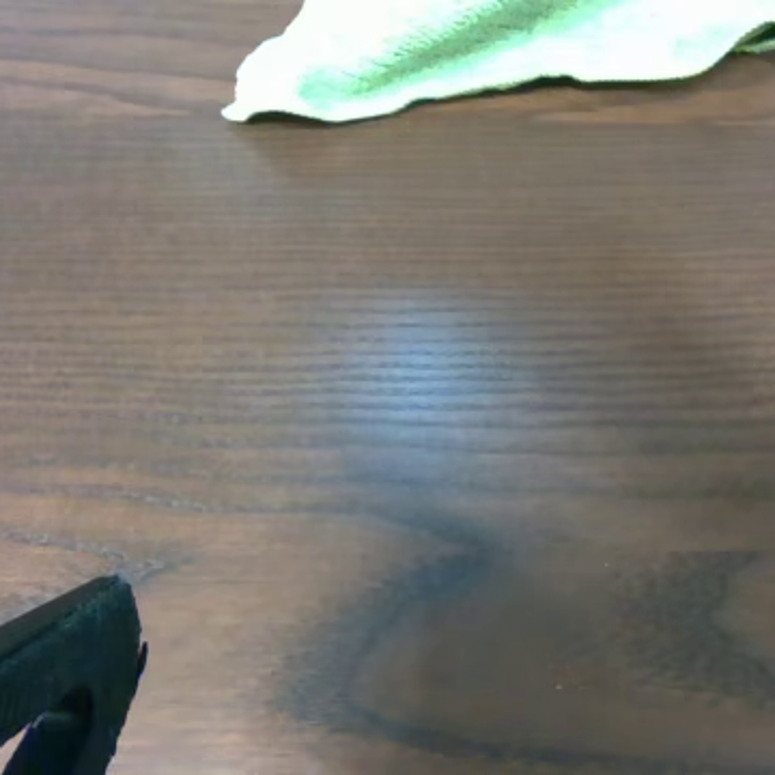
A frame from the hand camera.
Please estimate how far the cloth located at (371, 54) lies ahead of the gripper tips along its pointing axis. Use centimetres. -> 23 centimetres
In this picture, the cloth is left of the gripper or right? -> Left
Give the up/down error between the gripper's forward axis and the cloth, measured in the wrist camera view. Use centimetres. -> Up: 8 centimetres
